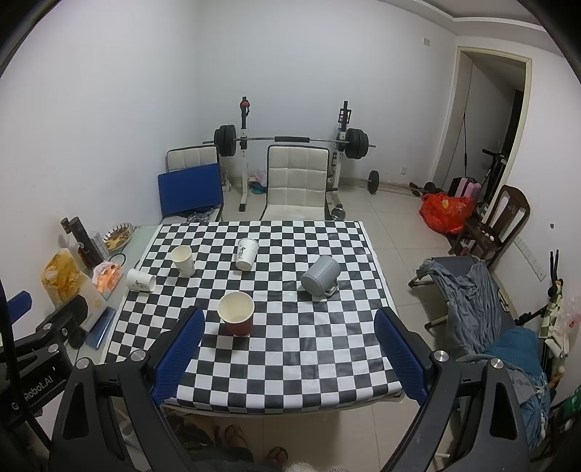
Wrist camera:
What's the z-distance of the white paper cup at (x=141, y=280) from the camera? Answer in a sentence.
The camera depth at the white paper cup at (x=141, y=280) is 0.59 meters.

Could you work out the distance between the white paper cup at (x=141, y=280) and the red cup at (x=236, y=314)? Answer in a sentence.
The real-world distance between the white paper cup at (x=141, y=280) and the red cup at (x=236, y=314) is approximately 0.36 meters.

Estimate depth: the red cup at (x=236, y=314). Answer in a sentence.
The red cup at (x=236, y=314) is at a depth of 0.50 meters.

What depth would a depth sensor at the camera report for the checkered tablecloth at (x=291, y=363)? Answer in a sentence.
The distance from the camera to the checkered tablecloth at (x=291, y=363) is 0.50 meters.

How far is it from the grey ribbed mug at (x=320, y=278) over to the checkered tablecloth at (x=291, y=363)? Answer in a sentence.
The actual distance between the grey ribbed mug at (x=320, y=278) and the checkered tablecloth at (x=291, y=363) is close to 0.25 meters.

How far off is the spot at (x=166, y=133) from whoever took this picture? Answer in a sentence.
The estimated depth of the spot at (x=166, y=133) from the camera is 1.31 meters.

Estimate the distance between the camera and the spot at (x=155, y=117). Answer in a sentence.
The spot at (x=155, y=117) is at a depth of 1.12 meters.

